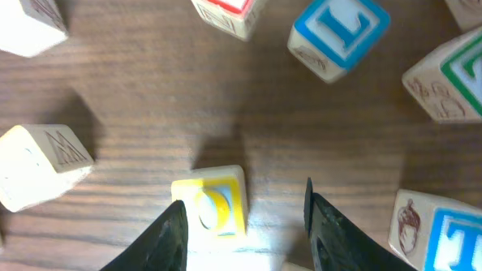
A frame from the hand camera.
offset to the block @ x=342, y=24, gripper frame - right by 0.042 m, then up by 0.063 m, then forward by 0.046 m
left/right shift for the cube @ x=230, y=0 - left by 0.005 m
gripper advance to level with the cube @ x=230, y=0 - 0.054 m
Own-frame vertical TCP shift toward the cube @ x=230, y=0 - up
